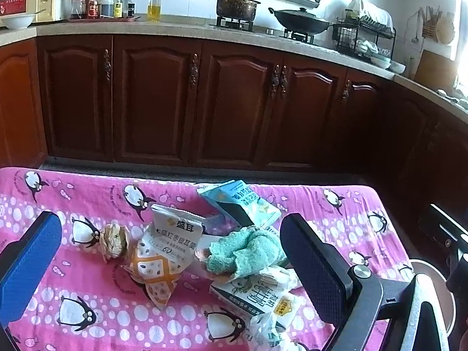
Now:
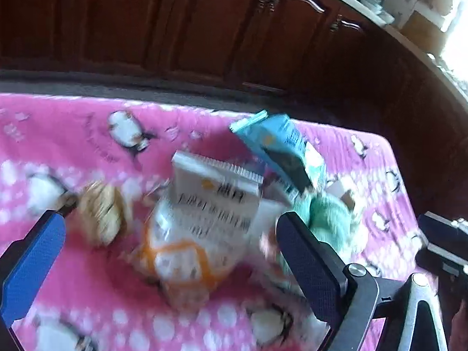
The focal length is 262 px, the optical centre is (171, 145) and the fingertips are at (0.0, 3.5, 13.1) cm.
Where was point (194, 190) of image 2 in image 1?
[164, 226]
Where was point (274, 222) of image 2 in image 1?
[210, 245]
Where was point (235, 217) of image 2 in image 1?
[187, 241]
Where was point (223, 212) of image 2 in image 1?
[181, 239]
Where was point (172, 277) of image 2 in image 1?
[146, 275]
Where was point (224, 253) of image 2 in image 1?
[179, 262]
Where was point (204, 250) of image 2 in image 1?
[168, 260]
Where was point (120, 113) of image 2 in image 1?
[131, 186]
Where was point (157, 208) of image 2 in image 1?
[143, 237]
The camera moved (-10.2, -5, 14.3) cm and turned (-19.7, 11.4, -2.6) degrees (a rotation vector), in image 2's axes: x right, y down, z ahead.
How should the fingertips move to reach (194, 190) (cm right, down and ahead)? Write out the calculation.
Match in image 1: (164, 226)
Lens distortion: small
With the camera's turn undone = (164, 226) rotated by (19.7, -11.4, 2.6) degrees = (110, 132)
Shift in x = 110 − 194 = -84 px
Pixels from centre = 110 − 171 = -61 px
Depth = (focal length × move right − pixels from centre × move ahead) ÷ shift = (262 × (-10.2) − (-61) × 14.3) ÷ (-84) = (-2672.4 − (-872.3)) ÷ (-84) = -1800.1 ÷ (-84) = 21.4 cm
Right of the camera = (x − centre x) × depth ÷ focal length = (194 − 171) × 21.4 ÷ 262 = 1.9 cm
Down from the camera = (y − centre y) × depth ÷ focal length = (190 − 145) × 21.4 ÷ 262 = 3.7 cm
Offset = (right, down, depth) − fingertips = (1.9, 3.7, 21.4) − (0.0, 3.5, 13.1) = (1.9, 0.2, 8.3) cm
Between the fingers? no
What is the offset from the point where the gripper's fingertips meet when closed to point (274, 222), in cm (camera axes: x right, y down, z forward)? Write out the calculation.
Match in image 1: (210, 245)
Lens distortion: large, but it has little effect on this depth
With the camera's turn undone = (210, 245) rotated by (19.7, -11.4, 2.6) degrees = (154, 150)
Shift in x = 154 − 274 = -120 px
Pixels from centre = 154 − 171 = -17 px
Depth = (focal length × move right − pixels from centre × move ahead) ÷ shift = (262 × (-10.2) − (-17) × 14.3) ÷ (-120) = (-2672.4 − (-243.1)) ÷ (-120) = -2429.3 ÷ (-120) = 20.2 cm
Right of the camera ≈ 8.7 cm
Down from the camera ≈ 6.5 cm
Offset = (right, down, depth) − fingertips = (8.7, 6.5, 20.2) − (0.0, 3.5, 13.1) = (8.7, 3.0, 7.1) cm
Between the fingers? no
